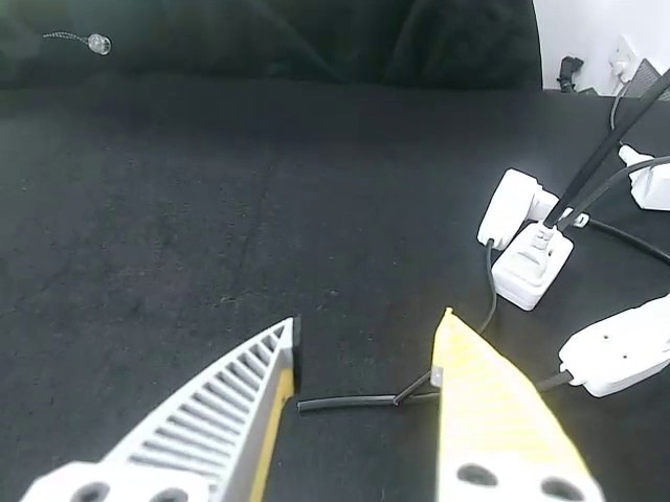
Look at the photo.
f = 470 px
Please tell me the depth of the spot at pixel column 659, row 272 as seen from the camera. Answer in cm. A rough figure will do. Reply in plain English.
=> I'd say 29 cm.
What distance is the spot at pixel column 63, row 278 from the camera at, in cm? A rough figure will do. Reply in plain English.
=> 27 cm from the camera.
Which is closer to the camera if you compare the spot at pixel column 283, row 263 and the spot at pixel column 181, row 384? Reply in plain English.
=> It's the spot at pixel column 181, row 384.
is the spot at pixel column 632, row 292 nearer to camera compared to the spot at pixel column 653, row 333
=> No.
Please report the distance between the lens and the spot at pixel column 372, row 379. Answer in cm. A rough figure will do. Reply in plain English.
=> The spot at pixel column 372, row 379 sits about 24 cm away.
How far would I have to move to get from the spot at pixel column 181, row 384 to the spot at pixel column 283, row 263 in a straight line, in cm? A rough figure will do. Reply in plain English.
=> approx 9 cm
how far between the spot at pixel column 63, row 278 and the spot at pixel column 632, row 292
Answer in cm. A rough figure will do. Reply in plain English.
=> Estimated: 33 cm.
